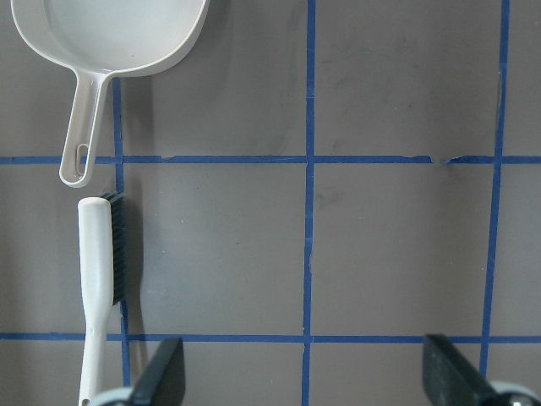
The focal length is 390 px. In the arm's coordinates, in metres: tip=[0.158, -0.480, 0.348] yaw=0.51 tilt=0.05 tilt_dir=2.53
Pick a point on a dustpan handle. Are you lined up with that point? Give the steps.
Dustpan handle: at (85, 120)
Going straight down, the gripper lands at: (288, 234)
Offset right in the picture: about -0.232 m
Offset up in the picture: about 0.142 m
Picture right, in the arm's axes = (cos(yaw), sin(yaw)) = (cos(0.51), sin(0.51)) = (0.873, 0.488)
Picture up, in the arm's axes = (-sin(yaw), cos(yaw)) = (-0.488, 0.873)
Move = offset right * picture right + offset up * picture up = -0.232 * (0.873, 0.488) + 0.142 * (-0.488, 0.873) = (-0.272, 0.011) m
New position = tip + move = (0.158, -0.480) + (-0.272, 0.011) = (-0.114, -0.469) m
Length of the move = sqrt((-0.272)^2 + 0.011^2) = 0.272 m
Lined up (within 0.02 m)? 0.272 >= 0.02, so no
